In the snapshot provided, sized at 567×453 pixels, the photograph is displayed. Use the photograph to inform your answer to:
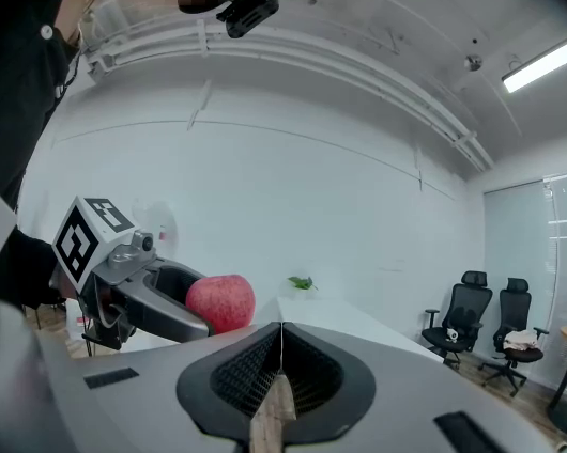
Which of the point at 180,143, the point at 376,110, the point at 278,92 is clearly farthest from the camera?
the point at 376,110

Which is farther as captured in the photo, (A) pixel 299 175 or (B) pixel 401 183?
(B) pixel 401 183

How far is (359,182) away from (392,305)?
127.7 centimetres

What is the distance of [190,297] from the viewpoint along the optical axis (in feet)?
0.467

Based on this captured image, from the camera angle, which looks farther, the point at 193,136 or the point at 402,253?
the point at 402,253

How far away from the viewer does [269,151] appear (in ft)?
4.281

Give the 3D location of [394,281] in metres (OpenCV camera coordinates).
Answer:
(1.111, 0.539, 1.364)

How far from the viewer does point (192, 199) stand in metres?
1.181

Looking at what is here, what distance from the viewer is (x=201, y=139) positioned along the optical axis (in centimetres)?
123.7

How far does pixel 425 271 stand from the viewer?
1.440 metres

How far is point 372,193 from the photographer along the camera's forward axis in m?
1.409

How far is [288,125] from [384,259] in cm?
153.5

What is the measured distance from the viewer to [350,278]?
1.300m

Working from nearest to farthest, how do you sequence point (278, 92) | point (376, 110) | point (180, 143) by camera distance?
point (180, 143) → point (278, 92) → point (376, 110)

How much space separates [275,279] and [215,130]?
53.38 inches

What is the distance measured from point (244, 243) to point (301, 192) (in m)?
0.603

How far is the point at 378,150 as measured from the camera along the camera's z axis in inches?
58.21

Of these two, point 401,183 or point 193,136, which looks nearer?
point 193,136

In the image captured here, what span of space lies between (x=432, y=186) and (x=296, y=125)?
71.06 inches

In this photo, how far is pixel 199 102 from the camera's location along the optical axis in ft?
4.168

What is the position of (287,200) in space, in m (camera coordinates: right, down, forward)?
(0.029, -0.210, 1.284)

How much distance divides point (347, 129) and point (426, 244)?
1.535 m

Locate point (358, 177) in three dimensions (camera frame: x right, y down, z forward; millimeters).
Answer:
(697, -463, 1401)
